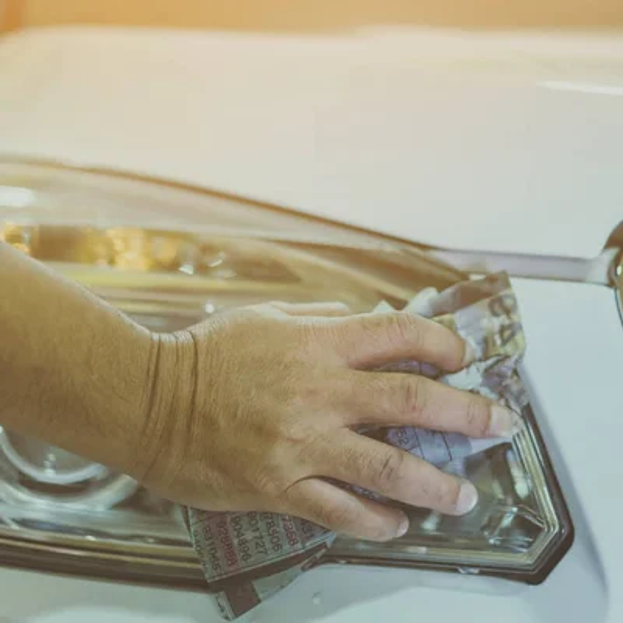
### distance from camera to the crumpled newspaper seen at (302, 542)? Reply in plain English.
The crumpled newspaper seen at (302, 542) is at a depth of 0.69 metres.

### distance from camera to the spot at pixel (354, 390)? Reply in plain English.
The spot at pixel (354, 390) is at a depth of 0.68 metres.

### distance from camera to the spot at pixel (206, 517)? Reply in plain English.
The spot at pixel (206, 517) is at a depth of 0.70 metres.

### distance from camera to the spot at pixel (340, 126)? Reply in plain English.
The spot at pixel (340, 126) is at a depth of 0.71 metres.

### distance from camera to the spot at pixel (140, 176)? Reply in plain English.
The spot at pixel (140, 176) is at a depth of 0.72 metres.

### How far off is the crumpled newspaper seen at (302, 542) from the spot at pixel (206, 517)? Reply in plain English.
In the real scene, the spot at pixel (206, 517) and the crumpled newspaper seen at (302, 542) are separated by 0.05 metres, point to point.

